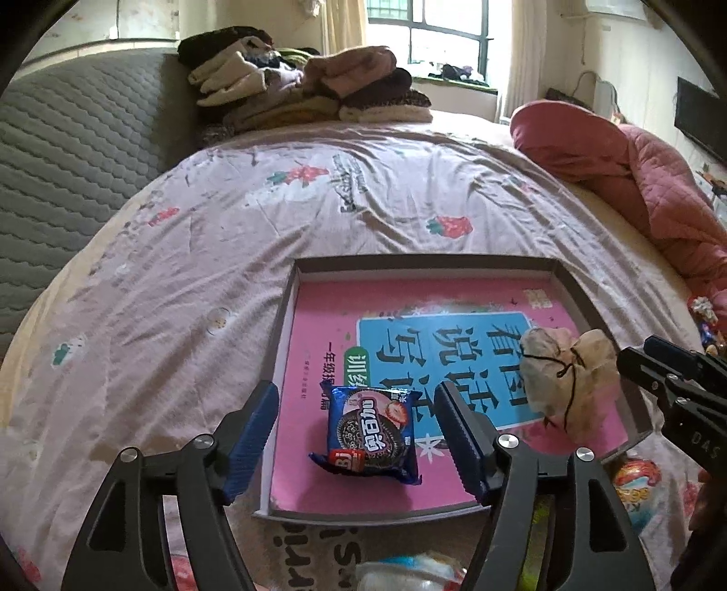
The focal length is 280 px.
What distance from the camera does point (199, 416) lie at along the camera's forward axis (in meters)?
0.182

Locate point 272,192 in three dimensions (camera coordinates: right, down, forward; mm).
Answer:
(-147, -202, 427)

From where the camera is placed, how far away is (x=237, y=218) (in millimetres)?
373

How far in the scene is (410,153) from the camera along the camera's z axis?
554 mm

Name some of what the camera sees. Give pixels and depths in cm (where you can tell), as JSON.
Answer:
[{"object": "beige mesh pouch", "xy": [566, 373]}, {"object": "shallow grey box", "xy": [427, 262], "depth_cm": 27.6}, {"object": "pink quilt", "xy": [636, 173]}, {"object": "blue cookie packet", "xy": [370, 434], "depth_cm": 15.2}]

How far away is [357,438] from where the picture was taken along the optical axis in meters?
0.150

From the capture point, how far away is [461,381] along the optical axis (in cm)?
20.1

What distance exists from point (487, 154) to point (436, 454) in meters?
0.701

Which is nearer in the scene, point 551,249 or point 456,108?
point 551,249

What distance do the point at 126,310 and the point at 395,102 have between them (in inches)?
44.44

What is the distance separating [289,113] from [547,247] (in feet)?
3.451

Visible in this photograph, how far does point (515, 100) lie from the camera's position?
5.937 feet

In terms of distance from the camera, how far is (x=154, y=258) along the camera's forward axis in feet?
1.050

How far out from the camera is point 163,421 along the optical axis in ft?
0.569

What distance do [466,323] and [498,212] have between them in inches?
10.08

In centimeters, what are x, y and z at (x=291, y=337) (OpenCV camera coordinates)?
(-5.9, 2.2, 23.7)

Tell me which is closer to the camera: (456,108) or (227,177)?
(227,177)

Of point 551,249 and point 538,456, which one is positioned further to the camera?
point 551,249
